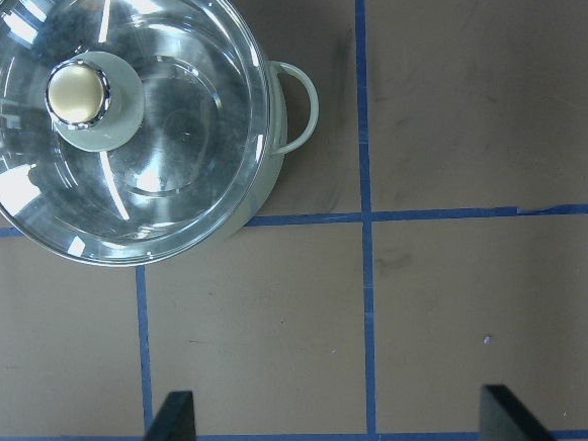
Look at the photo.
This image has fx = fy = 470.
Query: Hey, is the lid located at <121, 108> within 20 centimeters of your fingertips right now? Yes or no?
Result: No.
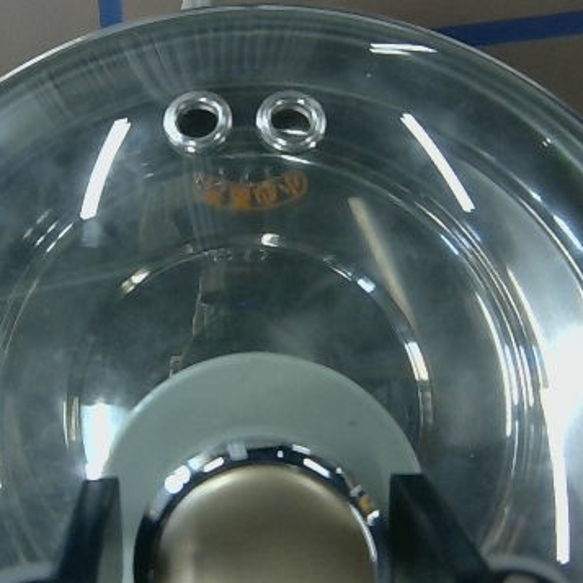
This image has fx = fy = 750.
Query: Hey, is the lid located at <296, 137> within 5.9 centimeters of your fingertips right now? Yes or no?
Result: No.
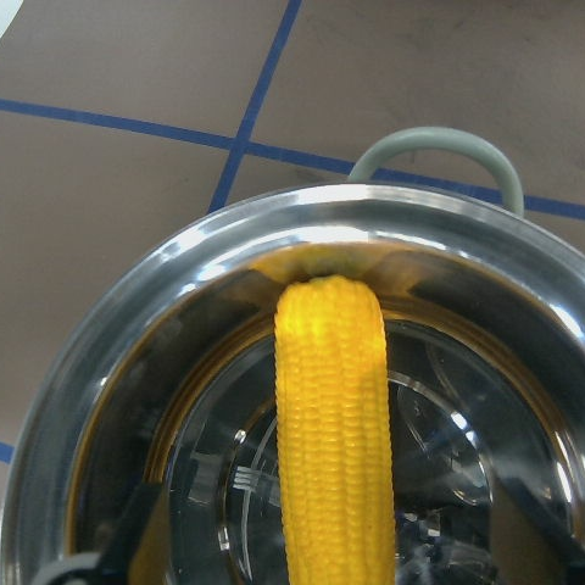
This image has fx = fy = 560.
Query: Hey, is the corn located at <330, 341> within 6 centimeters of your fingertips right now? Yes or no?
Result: No.
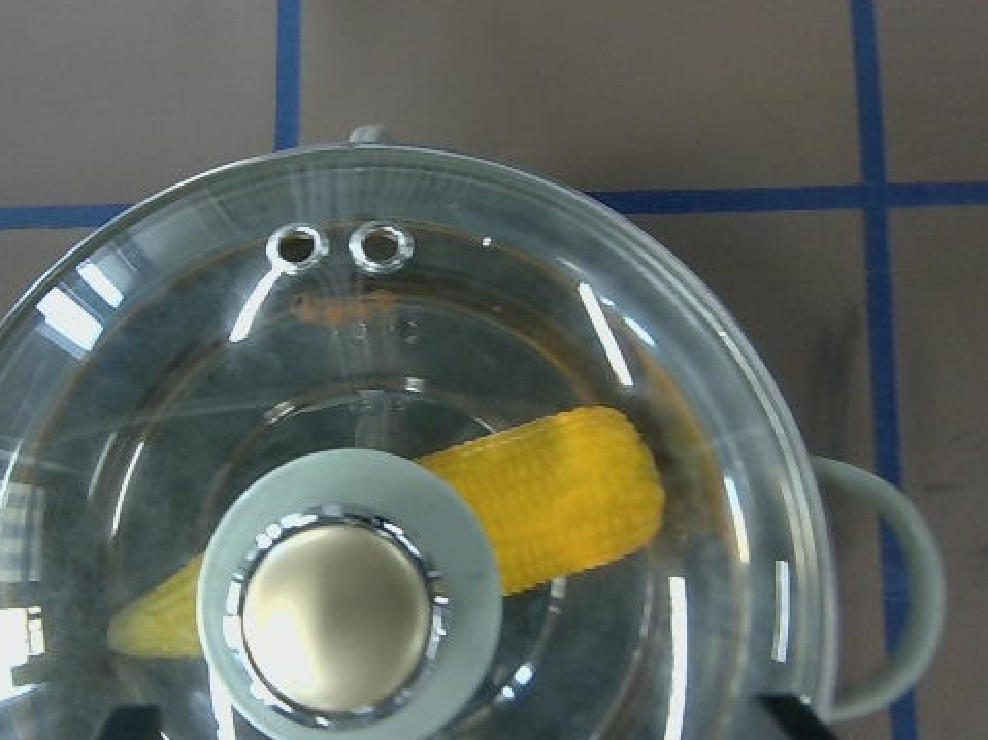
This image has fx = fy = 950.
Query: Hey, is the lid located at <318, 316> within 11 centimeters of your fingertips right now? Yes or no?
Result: No.
